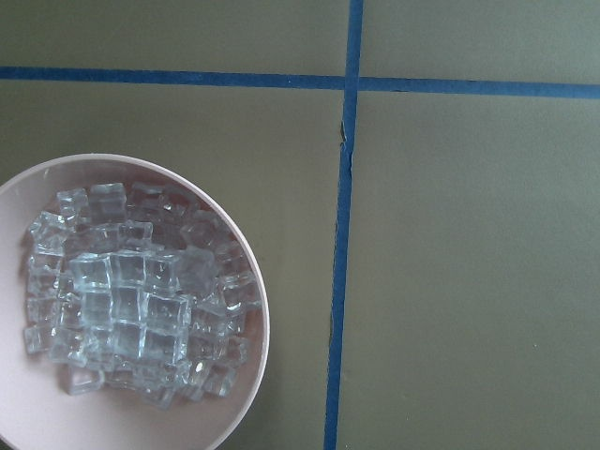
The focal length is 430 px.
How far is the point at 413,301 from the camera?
1.128ft

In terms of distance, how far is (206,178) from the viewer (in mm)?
347

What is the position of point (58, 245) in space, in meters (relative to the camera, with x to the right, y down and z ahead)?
(-0.171, 0.015, 0.305)

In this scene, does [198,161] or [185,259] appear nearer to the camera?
[185,259]

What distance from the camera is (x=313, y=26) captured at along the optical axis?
332 mm

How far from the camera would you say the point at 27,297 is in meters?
0.315

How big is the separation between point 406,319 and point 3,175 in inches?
13.82

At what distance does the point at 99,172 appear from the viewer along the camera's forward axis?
278 millimetres

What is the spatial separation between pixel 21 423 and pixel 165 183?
185 mm

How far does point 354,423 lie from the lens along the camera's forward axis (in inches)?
13.98

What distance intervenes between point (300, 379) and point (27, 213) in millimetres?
236

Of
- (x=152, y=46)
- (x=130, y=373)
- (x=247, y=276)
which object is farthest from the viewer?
(x=152, y=46)

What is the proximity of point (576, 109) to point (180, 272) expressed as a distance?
0.313 m

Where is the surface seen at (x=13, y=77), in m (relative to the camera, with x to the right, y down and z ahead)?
(-0.234, -0.119, 0.351)

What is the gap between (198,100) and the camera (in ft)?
1.123

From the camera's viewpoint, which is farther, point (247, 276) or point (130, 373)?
point (130, 373)

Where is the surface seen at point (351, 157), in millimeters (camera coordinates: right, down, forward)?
(39, -51, 338)

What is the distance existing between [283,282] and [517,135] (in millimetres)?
213

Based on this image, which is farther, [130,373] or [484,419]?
[484,419]

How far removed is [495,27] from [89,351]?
1.243 feet

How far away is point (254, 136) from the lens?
342 millimetres

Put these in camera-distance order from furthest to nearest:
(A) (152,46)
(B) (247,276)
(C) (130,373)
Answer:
(A) (152,46), (C) (130,373), (B) (247,276)

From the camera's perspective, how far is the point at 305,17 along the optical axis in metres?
0.331
